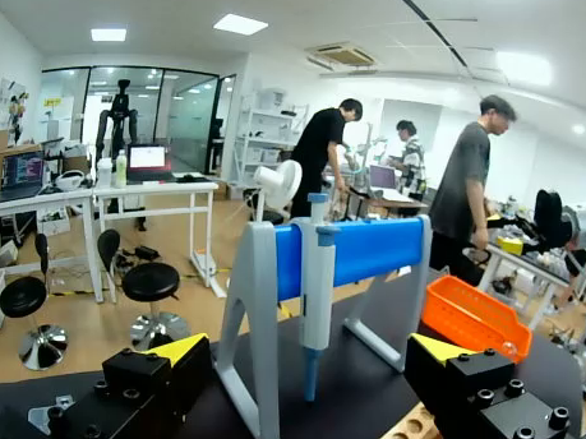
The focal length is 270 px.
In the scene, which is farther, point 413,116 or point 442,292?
point 413,116

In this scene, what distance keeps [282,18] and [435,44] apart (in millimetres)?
1844

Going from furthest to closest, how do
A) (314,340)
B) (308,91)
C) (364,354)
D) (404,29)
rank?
(308,91)
(404,29)
(364,354)
(314,340)

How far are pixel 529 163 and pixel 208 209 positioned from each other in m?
5.059

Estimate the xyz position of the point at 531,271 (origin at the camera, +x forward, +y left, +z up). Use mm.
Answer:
(1187, -1494, -294)

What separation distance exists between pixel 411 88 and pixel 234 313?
17.276ft

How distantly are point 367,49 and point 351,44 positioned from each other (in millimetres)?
243

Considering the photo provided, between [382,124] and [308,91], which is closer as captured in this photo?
[308,91]

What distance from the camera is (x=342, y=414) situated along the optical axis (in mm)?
318

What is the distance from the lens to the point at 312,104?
5147 millimetres

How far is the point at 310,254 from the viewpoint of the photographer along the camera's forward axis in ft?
0.764

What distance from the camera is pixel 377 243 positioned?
1.041 feet

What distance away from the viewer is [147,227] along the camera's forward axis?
2731 millimetres

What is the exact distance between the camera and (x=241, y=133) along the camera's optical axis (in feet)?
14.905

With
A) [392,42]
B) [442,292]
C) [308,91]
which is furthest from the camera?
[308,91]

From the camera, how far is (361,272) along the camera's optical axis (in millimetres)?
304

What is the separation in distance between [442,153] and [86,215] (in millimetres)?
5740

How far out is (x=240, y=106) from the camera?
14.593 ft

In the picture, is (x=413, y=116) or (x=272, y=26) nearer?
(x=272, y=26)

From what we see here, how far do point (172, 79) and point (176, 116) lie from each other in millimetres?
823

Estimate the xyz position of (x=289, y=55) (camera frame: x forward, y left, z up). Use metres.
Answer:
(4.194, 0.102, 2.928)

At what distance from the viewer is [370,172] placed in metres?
2.336

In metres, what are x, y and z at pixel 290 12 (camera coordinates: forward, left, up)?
(2.455, 0.066, 2.405)
